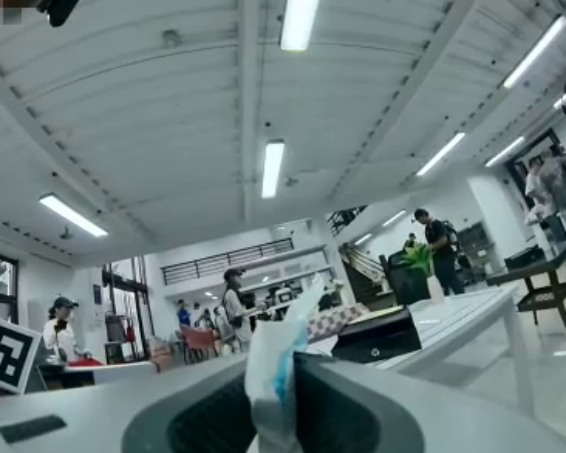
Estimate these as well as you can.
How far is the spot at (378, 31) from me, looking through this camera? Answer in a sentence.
The spot at (378, 31) has a depth from the camera of 175.6 cm.

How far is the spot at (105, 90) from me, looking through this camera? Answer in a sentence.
The spot at (105, 90) has a depth from the camera of 151.6 cm.

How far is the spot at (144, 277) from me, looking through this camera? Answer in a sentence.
The spot at (144, 277) has a depth from the camera of 540.1 cm.

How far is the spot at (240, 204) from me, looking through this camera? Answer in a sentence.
The spot at (240, 204) has a depth from the camera of 426.6 cm.

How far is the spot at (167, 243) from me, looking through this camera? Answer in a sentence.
The spot at (167, 243) has a depth from the camera of 445.0 cm.

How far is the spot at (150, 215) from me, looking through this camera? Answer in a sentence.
The spot at (150, 215) has a depth from the camera of 361.0 cm.

